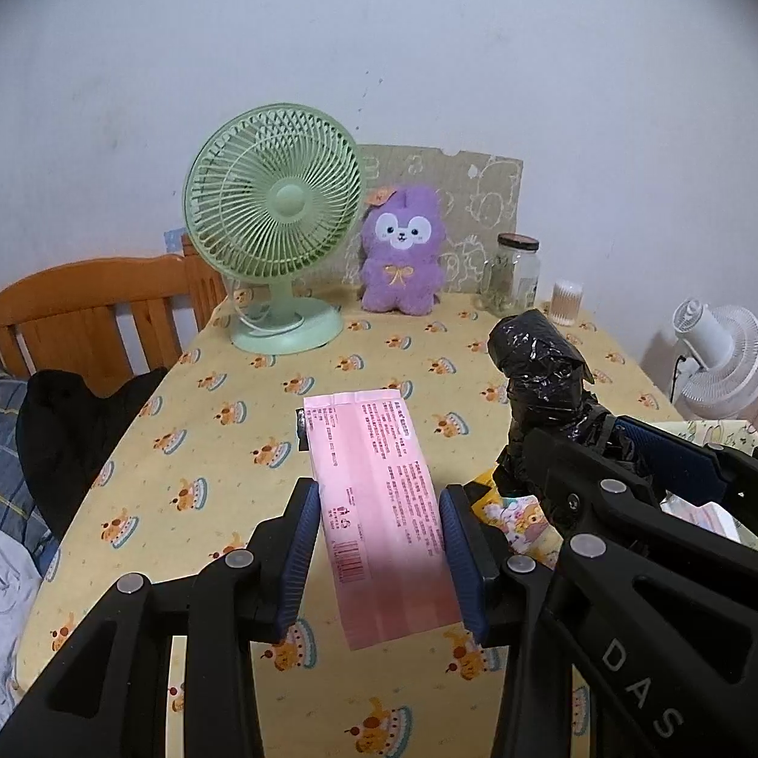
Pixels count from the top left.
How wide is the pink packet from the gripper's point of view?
~1.5 inches

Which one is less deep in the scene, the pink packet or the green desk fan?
The pink packet

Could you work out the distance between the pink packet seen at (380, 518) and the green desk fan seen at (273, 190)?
~14.1 inches

